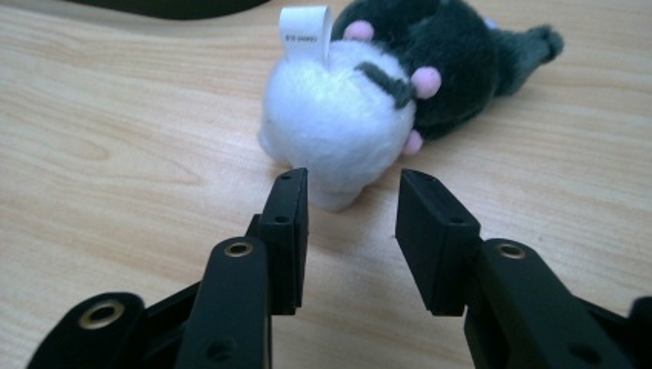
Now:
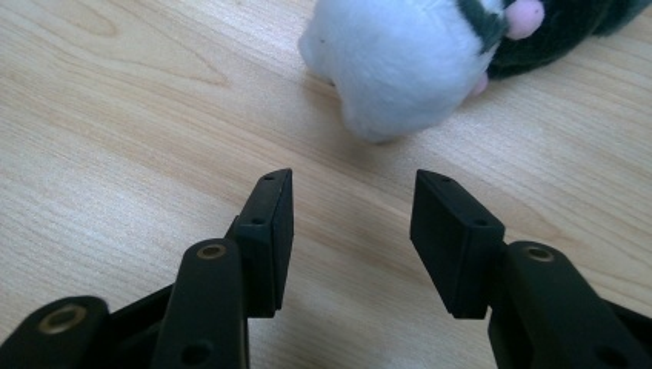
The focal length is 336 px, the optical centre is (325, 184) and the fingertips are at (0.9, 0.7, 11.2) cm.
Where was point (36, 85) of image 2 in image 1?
[31, 206]
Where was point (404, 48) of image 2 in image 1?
[328, 107]
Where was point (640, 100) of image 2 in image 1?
[567, 144]
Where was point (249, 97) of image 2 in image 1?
[220, 190]
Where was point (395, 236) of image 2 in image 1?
[373, 298]
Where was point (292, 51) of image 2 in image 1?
[257, 149]
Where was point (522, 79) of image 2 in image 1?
[458, 141]
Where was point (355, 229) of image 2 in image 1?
[332, 298]
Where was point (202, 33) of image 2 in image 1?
[180, 146]
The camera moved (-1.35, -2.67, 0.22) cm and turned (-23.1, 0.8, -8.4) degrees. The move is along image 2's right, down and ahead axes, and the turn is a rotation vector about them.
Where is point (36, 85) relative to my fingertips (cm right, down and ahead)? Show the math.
Same point in image 1: (31, 206)
Lens distortion: small
With the camera's turn undone = (31, 206) rotated by (23.1, -0.8, 8.4) degrees = (7, 16)
Disparity in y = 16 - 85 = -69 px
Pixels from centre = 16 - 184 = -168 px
Depth = (focal length * move down - pixels from centre * move ahead) / disparity = (336 * (-2.67) - (-168) * 0.22) / (-69) = (-897.12 - (-36.96)) / (-69) = -860.16 / (-69) = 12.5 cm
Right of the camera = (x - centre x) * depth / focal length = (36 - 325) * 12.5 / 336 = -10.8 cm
Down from the camera = (y - centre y) * depth / focal length = (85 - 184) * 12.5 / 336 = -3.7 cm
Offset = (right, down, depth) - fingertips = (-10.8, -3.7, 12.5) - (0.9, 0.7, 11.2) = (-11.7, -4.4, 1.3) cm
Between the fingers? no
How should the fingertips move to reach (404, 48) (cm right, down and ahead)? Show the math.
Same point in image 1: (328, 107)
Lens distortion: small
With the camera's turn undone = (328, 107) rotated by (23.1, -0.8, 8.4) degrees = (348, -58)
Disparity in y = -58 - 48 = -106 px
Pixels from centre = -58 - 184 = -242 px
Depth = (focal length * move down - pixels from centre * move ahead) / disparity = (336 * (-2.67) - (-242) * 0.22) / (-106) = (-897.12 - (-53.24)) / (-106) = -843.88 / (-106) = 8.0 cm
Right of the camera = (x - centre x) * depth / focal length = (404 - 325) * 8.0 / 336 = 1.9 cm
Down from the camera = (y - centre y) * depth / focal length = (48 - 184) * 8.0 / 336 = -3.2 cm
Offset = (right, down, depth) - fingertips = (1.9, -3.2, 8.0) - (0.9, 0.7, 11.2) = (1.0, -3.9, -3.2) cm
Between the fingers? no
